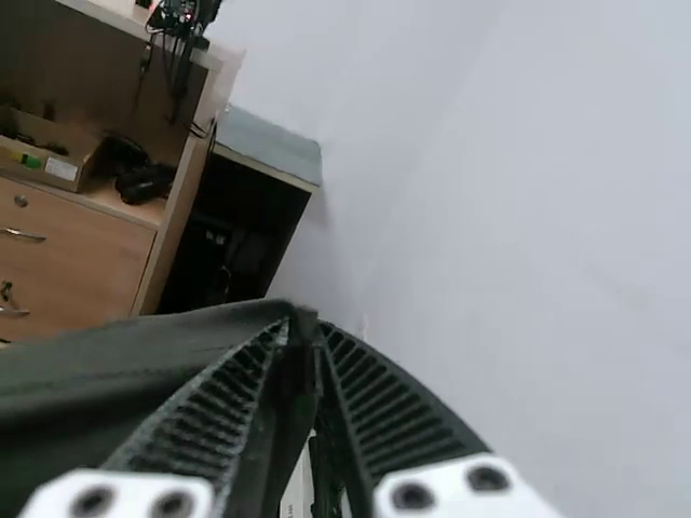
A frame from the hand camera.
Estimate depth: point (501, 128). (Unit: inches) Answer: 46.4in
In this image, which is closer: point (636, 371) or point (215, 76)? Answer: Point (636, 371)
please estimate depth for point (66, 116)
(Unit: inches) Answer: 44.8in
